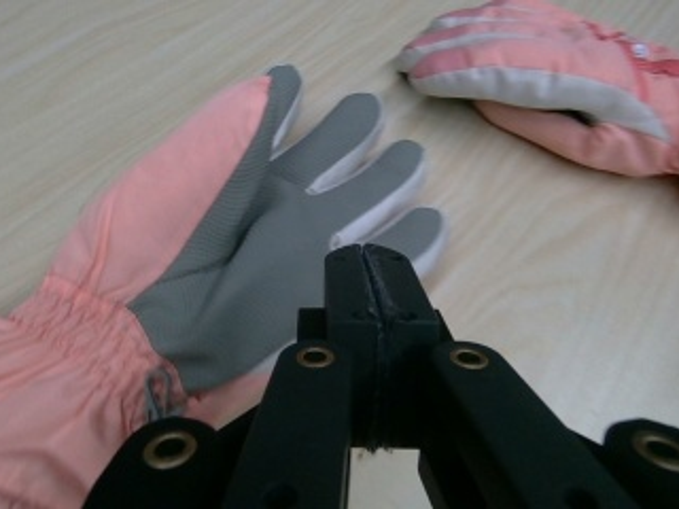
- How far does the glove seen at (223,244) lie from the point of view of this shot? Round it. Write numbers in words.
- Sixteen centimetres
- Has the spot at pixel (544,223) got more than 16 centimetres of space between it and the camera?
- Yes
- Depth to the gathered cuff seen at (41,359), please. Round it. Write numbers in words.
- Fourteen centimetres
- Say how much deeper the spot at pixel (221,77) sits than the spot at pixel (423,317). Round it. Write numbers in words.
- Seventeen centimetres
